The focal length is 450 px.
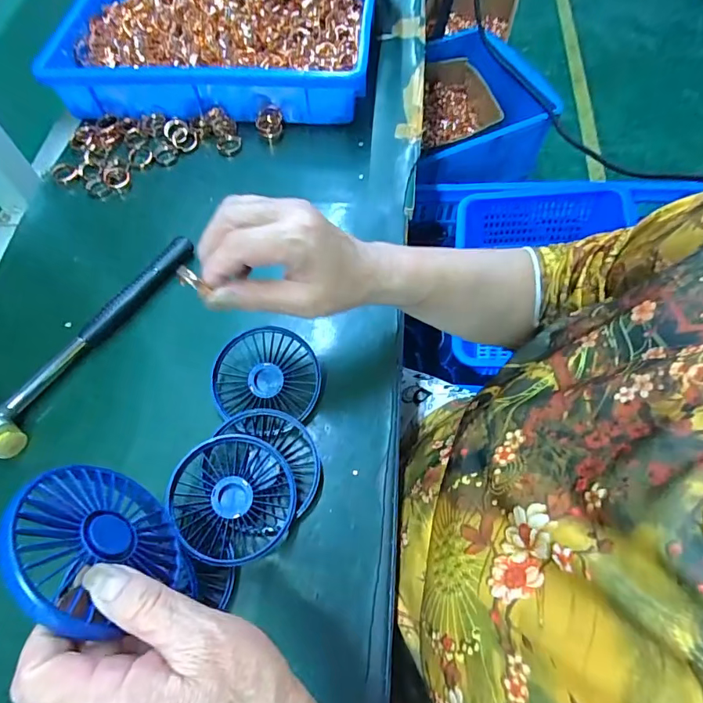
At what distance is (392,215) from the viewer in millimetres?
459

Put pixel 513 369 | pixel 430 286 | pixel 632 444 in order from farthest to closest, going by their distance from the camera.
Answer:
pixel 430 286 > pixel 513 369 > pixel 632 444

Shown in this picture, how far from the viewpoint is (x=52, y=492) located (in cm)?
20.6

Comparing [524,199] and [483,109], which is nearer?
[524,199]

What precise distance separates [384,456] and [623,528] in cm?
18.5

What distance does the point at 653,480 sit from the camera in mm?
186

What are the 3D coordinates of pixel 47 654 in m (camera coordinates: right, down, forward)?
(-0.121, 0.121, 0.166)

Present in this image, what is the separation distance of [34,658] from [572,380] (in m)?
0.279

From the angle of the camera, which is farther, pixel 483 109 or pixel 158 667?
pixel 483 109

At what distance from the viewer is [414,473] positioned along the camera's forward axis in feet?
1.270

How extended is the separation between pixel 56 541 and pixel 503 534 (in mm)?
215

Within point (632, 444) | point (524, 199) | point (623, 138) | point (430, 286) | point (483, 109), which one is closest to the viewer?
point (632, 444)

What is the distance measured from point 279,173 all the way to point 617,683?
48.2 centimetres

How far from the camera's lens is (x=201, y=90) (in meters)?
0.475

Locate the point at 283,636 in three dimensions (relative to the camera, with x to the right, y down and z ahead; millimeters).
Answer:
(-47, 194, 296)

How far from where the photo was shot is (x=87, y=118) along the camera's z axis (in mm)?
514

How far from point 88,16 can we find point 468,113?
1.017 meters

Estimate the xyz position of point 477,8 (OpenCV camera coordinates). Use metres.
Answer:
(0.407, -1.130, 1.570)

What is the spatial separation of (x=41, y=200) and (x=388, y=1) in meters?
0.524

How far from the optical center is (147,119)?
495 mm

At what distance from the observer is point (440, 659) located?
0.763ft

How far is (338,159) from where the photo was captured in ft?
1.614
